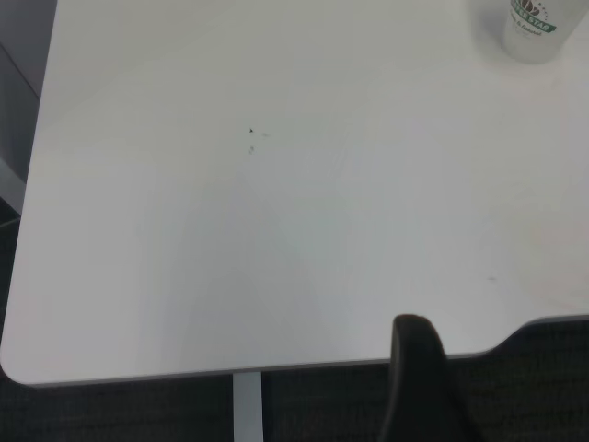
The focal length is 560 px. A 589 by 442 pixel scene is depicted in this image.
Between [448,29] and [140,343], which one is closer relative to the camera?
[140,343]

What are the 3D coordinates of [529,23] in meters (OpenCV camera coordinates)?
(0.218, -0.195, 0.543)

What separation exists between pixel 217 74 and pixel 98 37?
0.479ft

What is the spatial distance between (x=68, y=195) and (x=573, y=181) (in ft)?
1.554

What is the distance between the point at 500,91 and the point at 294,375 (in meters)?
0.891

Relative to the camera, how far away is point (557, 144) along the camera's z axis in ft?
1.769

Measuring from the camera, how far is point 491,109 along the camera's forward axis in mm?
560

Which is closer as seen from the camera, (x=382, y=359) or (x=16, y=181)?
(x=382, y=359)

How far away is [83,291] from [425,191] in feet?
1.058

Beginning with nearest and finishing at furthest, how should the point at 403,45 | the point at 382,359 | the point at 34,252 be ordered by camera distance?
the point at 382,359 → the point at 34,252 → the point at 403,45

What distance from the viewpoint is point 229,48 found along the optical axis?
0.611 meters

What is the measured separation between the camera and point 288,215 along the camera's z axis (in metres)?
0.523

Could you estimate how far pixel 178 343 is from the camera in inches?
18.86

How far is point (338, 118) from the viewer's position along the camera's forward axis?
0.566m

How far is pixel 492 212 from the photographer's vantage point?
0.513m

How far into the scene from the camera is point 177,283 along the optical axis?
502mm

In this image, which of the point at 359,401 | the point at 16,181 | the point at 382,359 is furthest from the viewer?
the point at 359,401

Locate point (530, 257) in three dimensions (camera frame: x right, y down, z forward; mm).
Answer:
(199, 26, 493)

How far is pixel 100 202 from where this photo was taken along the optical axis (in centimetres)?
54.1

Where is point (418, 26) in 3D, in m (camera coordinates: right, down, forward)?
(0.126, -0.216, 0.608)

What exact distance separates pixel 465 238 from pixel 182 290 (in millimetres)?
255

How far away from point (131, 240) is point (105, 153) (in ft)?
0.337

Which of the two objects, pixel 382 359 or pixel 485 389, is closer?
pixel 382 359
